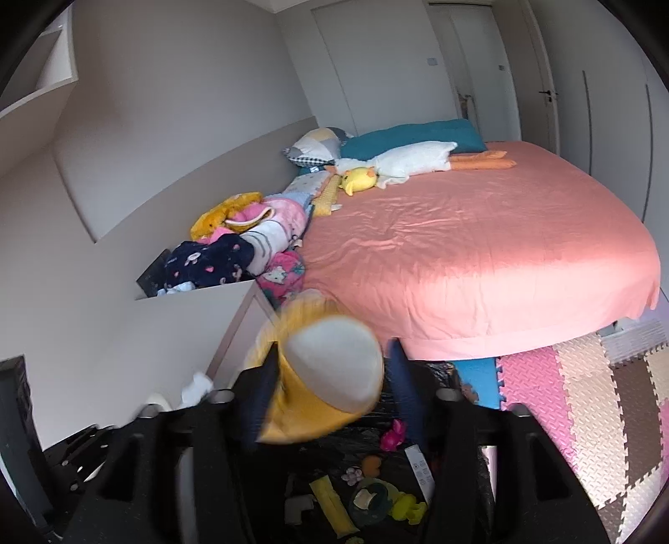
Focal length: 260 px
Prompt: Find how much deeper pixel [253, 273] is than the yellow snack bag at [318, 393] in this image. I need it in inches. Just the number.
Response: 23.8

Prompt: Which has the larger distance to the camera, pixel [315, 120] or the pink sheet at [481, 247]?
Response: pixel [315, 120]

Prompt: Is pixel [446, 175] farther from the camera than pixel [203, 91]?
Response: Yes.

